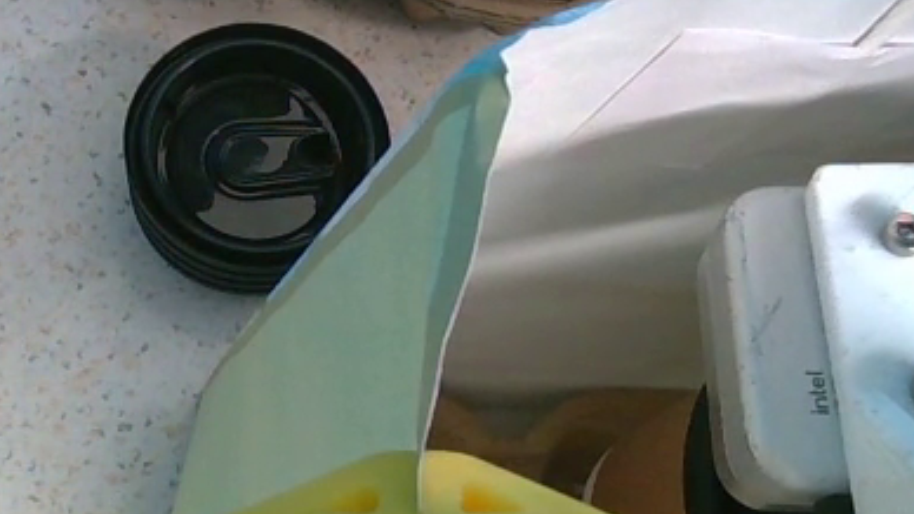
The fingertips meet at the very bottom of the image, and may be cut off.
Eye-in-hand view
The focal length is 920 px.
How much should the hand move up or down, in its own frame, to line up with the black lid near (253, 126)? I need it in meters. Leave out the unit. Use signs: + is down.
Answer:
0.065
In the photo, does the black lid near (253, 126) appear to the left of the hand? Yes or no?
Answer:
yes
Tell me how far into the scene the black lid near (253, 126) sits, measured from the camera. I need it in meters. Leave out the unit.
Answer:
0.331
